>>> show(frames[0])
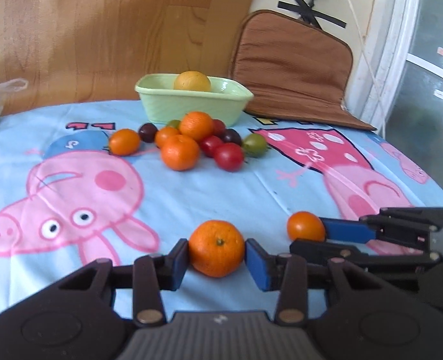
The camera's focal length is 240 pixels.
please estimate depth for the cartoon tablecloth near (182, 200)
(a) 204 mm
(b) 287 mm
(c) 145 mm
(a) 204 mm
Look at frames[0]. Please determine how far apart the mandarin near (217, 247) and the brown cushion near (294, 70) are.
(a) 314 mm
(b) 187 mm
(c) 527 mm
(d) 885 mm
(c) 527 mm
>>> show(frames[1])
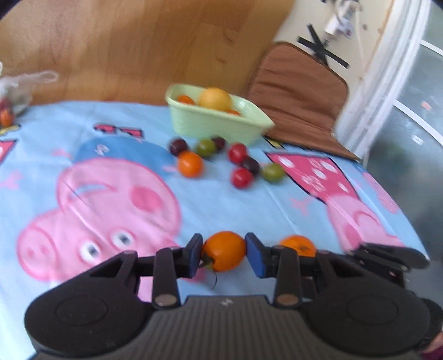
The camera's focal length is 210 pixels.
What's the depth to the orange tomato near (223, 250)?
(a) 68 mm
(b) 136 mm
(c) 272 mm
(b) 136 mm
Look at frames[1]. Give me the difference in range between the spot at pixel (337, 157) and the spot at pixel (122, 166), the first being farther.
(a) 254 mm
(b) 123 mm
(a) 254 mm
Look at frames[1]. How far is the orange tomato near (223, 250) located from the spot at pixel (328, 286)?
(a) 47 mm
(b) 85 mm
(b) 85 mm
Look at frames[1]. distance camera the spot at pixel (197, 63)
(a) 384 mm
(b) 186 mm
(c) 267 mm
(a) 384 mm
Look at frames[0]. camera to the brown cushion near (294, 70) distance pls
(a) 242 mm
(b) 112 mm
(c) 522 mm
(c) 522 mm
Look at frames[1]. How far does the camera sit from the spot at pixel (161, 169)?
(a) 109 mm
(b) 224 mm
(b) 224 mm
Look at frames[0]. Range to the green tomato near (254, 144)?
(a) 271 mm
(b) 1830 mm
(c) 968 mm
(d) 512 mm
(a) 271 mm
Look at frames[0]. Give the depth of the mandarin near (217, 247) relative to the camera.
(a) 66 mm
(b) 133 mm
(b) 133 mm
